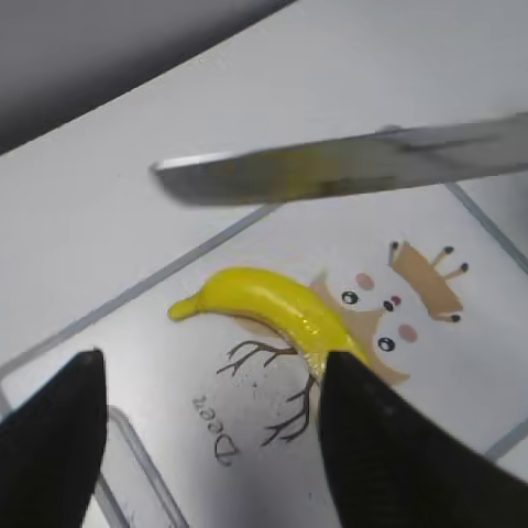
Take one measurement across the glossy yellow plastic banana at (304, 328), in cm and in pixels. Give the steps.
Physical span ≈ 11.0 cm
Opposite edges: (202, 287), (361, 352)
Apparent span = √((361 - 202)² + (352 - 287)²) = 172 px
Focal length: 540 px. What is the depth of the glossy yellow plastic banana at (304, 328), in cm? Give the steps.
Depth = focal length · physical span / apparent span = 540 · 11.0 / 172 = 34.5 cm
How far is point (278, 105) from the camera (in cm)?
44.4
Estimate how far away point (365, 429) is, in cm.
9.0
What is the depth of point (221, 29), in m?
0.48
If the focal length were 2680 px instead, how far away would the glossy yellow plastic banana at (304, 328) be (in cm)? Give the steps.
Depth = focal length · physical span / apparent span = 2680 · 11.0 / 172 = 171.4 cm
